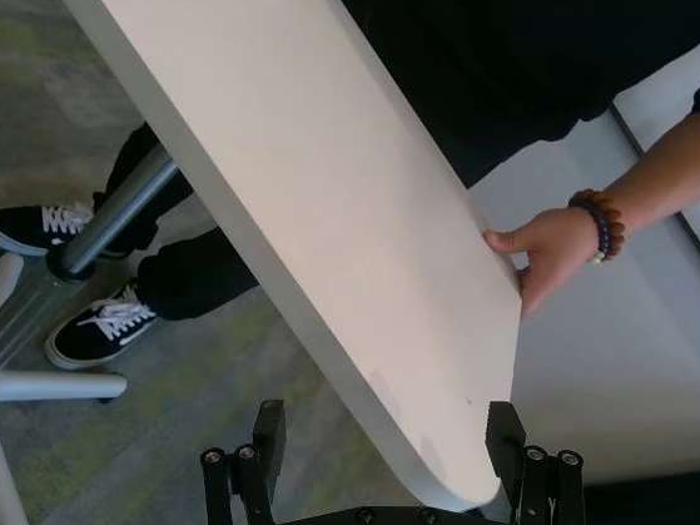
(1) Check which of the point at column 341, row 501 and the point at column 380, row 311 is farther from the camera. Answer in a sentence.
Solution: The point at column 341, row 501, it's more distant.
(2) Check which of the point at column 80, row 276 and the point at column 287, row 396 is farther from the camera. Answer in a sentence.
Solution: The point at column 287, row 396, it's more distant.
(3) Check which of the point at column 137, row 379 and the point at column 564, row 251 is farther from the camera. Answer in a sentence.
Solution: The point at column 137, row 379, it's more distant.
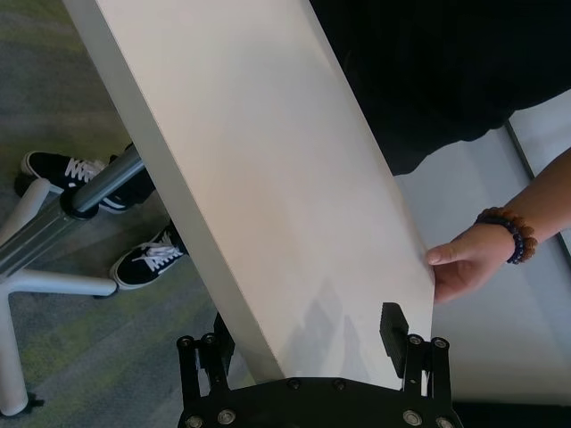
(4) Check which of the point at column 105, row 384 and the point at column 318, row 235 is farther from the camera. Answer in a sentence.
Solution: The point at column 105, row 384, it's more distant.
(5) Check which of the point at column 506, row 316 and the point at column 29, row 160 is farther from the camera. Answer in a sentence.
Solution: The point at column 506, row 316, it's more distant.
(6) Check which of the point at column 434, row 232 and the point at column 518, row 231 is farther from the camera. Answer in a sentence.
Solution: The point at column 434, row 232, it's more distant.
